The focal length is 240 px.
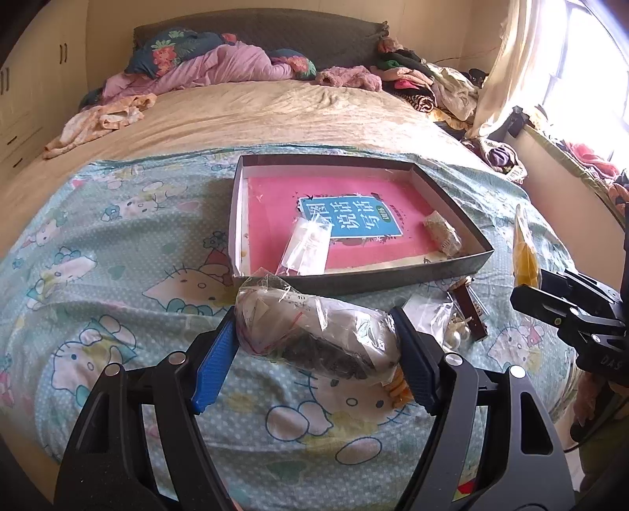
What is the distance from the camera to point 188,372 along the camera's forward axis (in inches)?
2.64

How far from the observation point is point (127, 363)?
5.57 inches

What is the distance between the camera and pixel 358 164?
1.233 feet

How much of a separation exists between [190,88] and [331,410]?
1.516m

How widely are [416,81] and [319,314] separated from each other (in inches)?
71.42

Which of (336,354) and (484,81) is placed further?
(484,81)

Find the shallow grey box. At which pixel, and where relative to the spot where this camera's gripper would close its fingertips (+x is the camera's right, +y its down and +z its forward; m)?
(451, 204), offset (0.208, -0.104, 0.188)

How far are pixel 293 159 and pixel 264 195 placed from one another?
0.078 meters

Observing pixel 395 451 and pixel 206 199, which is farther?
pixel 206 199

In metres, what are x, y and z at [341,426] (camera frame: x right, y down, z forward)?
(0.020, 0.132, 0.147)

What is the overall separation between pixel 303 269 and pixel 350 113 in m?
0.719

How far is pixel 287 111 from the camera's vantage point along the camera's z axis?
65.0cm

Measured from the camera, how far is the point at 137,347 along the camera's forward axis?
15.3cm

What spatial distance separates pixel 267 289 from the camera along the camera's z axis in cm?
10.7

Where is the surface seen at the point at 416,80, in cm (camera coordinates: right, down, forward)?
(70.8, -117.7, 125.6)

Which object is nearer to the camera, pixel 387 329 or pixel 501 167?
pixel 387 329

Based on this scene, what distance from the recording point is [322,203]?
12.60 inches

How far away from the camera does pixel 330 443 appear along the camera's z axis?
0.136 metres

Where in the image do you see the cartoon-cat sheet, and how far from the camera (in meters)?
(117, 244), 0.227 meters
